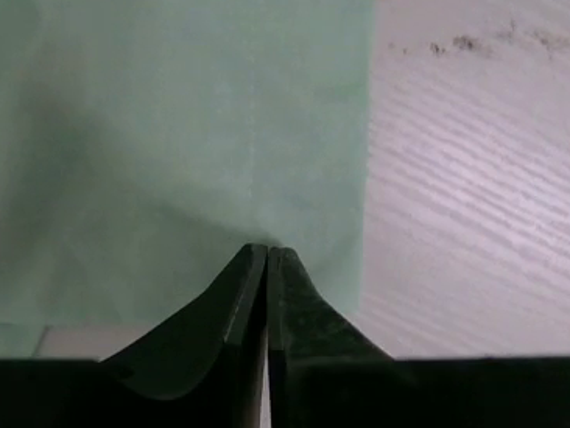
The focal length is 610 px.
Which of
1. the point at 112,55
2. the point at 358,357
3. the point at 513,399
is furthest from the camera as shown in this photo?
the point at 112,55

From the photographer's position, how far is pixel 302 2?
14.4 centimetres

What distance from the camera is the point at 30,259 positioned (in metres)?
0.146

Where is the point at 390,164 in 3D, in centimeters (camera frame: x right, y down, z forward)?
(2.6, -1.2, 15.1)

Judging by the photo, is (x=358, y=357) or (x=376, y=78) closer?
(x=358, y=357)

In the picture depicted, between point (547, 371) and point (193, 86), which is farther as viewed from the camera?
point (193, 86)

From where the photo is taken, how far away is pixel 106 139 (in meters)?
0.144

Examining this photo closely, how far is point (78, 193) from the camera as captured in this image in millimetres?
145

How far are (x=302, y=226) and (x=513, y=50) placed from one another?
0.224 ft

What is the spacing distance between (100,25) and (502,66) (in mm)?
98

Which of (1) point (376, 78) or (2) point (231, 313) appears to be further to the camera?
(1) point (376, 78)

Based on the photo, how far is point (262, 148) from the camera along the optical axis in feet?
0.484

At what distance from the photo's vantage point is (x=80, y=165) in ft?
0.475

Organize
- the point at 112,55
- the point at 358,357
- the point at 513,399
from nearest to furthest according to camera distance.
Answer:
the point at 513,399, the point at 358,357, the point at 112,55

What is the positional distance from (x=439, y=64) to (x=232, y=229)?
0.065 metres

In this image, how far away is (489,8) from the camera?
0.148 meters

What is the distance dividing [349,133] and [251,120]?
0.024 meters

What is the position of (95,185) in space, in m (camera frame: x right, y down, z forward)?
(-0.045, -0.007, 0.146)

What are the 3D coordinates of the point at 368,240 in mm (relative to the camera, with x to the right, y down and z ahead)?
(21, 7, 153)

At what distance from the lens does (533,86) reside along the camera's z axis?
0.151 metres

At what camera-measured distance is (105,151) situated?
0.145 meters

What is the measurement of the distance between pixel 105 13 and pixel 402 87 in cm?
7.3

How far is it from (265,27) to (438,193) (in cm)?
5.9
